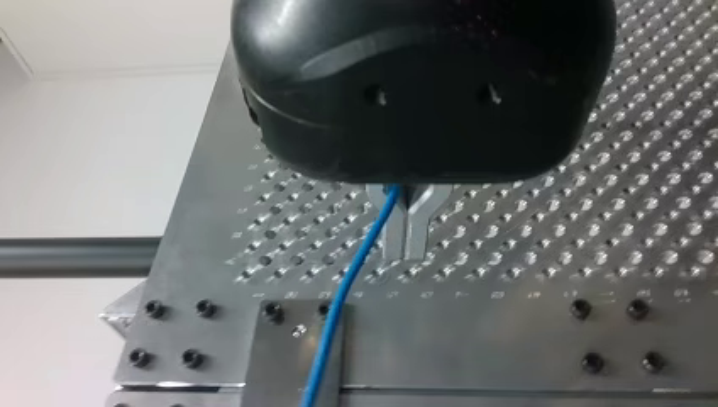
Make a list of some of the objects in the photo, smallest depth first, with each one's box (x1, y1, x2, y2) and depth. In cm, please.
black bolt: [642, 351, 666, 373]; 26.2 cm
black bolt: [581, 353, 605, 375]; 26.7 cm
gray metal bracket: [242, 300, 344, 407]; 28.2 cm
black bolt: [627, 298, 650, 321]; 28.3 cm
black bolt: [569, 298, 593, 321]; 28.5 cm
black bolt: [181, 349, 205, 370]; 28.6 cm
black bolt: [127, 348, 152, 368]; 28.8 cm
black bolt: [262, 302, 283, 324]; 29.4 cm
black bolt: [144, 300, 166, 319]; 30.2 cm
black bolt: [195, 298, 218, 319]; 30.4 cm
gray metal bar: [0, 237, 159, 278]; 37.5 cm

